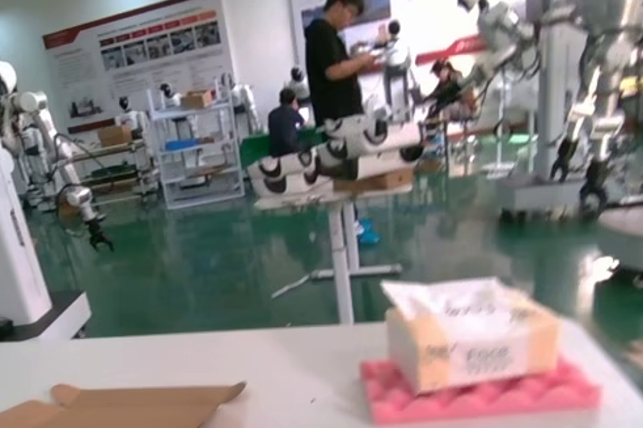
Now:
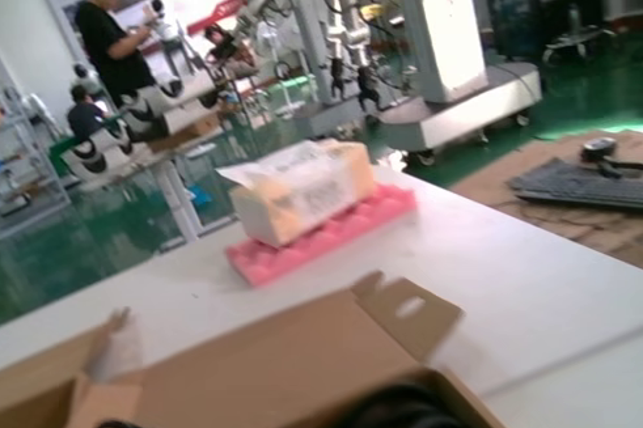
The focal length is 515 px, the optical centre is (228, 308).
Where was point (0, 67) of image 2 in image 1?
[226, 53]
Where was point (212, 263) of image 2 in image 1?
[344, 369]
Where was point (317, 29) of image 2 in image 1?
[560, 98]
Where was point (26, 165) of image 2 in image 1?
[217, 149]
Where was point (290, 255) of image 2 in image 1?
[425, 406]
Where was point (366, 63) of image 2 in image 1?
[604, 155]
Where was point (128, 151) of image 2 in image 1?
[311, 180]
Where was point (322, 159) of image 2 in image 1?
[502, 316]
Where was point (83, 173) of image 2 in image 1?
[260, 189]
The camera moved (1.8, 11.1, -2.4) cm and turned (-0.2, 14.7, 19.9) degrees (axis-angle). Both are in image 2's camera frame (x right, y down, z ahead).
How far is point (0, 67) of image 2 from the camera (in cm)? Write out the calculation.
Same point in image 1: (226, 53)
Lens distortion: small
Without the rotation = (226, 53) rotated by (0.2, -14.7, -19.9) degrees = (-1, 77)
Shift in y = 77 - 67 = 10 px
Pixels from centre = 77 - 308 = -231 px
Depth = (focal length * move down - pixels from centre * move ahead) / shift = (515 * 11.1 - (-231) * (-2.4)) / 10 = (5716.5 - 554.4) / 10 = 5162.1 / 10 = 516.2 cm
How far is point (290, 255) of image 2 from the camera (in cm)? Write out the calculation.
Same point in image 1: (425, 406)
Lens distortion: small
Without the rotation = (425, 406) rotated by (0.2, -14.7, -19.9) degrees = (306, 352)
Shift in y = 352 - 255 = 97 px
Pixels from centre = 352 - 308 = 44 px
Depth = (focal length * move down - pixels from centre * move ahead) / shift = (515 * 11.1 - 44 * (-2.4)) / 97 = (5716.5 - (-105.6)) / 97 = 5822.1 / 97 = 60.0 cm
